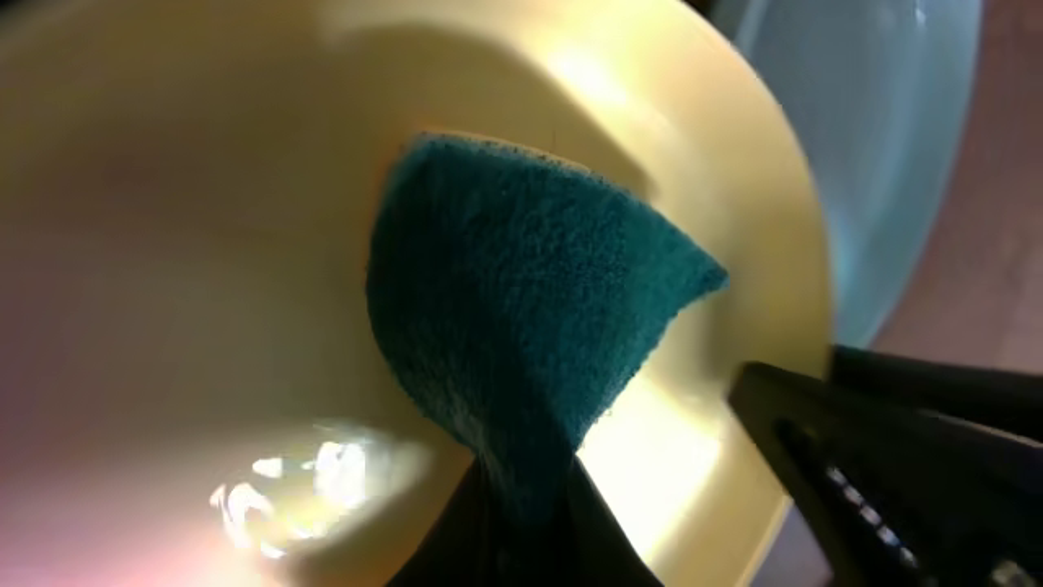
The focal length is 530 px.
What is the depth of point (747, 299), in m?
0.128
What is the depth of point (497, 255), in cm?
8.0
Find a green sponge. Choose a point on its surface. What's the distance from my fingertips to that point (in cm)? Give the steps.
Where the fingertips would meet: pixel (519, 481), depth ≈ 9.5 cm
Green sponge: pixel (533, 278), depth ≈ 8.0 cm
Forward = object depth − fingertip depth = 8.0 − 9.5 = -1.5 cm
Right of the fingertips ≈ 0.2 cm
Down from the fingertips ≈ -3.6 cm
Straight-line distance = √(forward² + right² + down²) = √((-1.5)² + 0.2² + (-3.6)²) = 3.9 cm
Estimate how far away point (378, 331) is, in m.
0.094
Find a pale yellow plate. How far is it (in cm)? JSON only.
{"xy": [207, 119], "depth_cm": 7.6}
